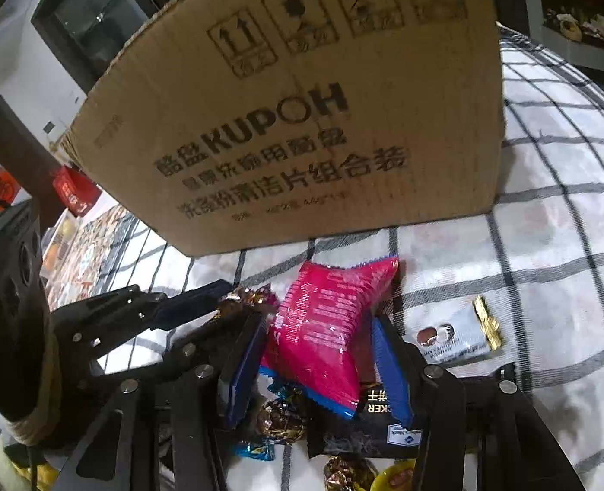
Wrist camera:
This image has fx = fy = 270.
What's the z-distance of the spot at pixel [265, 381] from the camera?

about 13.4 centimetres

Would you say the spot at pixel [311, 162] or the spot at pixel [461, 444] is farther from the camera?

the spot at pixel [311, 162]

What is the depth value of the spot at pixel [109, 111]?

about 9.1 centimetres

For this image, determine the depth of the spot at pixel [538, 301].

about 8.9 centimetres

